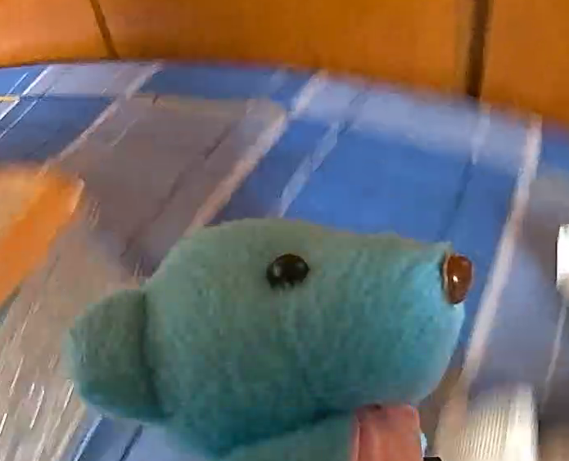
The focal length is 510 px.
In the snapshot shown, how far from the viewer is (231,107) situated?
0.396 meters

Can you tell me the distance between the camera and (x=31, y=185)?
0.193m

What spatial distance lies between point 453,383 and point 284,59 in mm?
331

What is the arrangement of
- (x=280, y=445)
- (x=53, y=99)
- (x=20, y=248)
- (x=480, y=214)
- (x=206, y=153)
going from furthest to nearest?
(x=53, y=99), (x=206, y=153), (x=480, y=214), (x=20, y=248), (x=280, y=445)

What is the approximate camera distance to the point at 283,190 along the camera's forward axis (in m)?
0.318

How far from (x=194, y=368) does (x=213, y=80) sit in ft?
1.281

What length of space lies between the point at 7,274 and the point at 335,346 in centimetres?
14.1

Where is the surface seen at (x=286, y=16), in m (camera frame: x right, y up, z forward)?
(-0.003, 0.186, 0.410)

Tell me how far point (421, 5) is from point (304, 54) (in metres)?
0.117

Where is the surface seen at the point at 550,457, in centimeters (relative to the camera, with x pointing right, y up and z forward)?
(10.7, -8.9, 16.8)

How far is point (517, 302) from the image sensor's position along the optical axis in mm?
242

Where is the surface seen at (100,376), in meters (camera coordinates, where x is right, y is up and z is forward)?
(-0.034, -0.025, 0.084)

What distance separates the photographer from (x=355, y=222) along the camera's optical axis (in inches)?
11.53

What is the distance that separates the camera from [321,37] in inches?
16.20

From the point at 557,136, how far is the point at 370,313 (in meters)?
0.318

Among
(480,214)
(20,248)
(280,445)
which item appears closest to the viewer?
(280,445)

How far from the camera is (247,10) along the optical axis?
1.382 ft

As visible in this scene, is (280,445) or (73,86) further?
(73,86)

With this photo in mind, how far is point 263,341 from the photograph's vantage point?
8.2 centimetres

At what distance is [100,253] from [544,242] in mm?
235

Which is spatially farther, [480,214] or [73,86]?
[73,86]

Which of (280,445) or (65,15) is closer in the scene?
(280,445)

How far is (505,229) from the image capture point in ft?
0.906
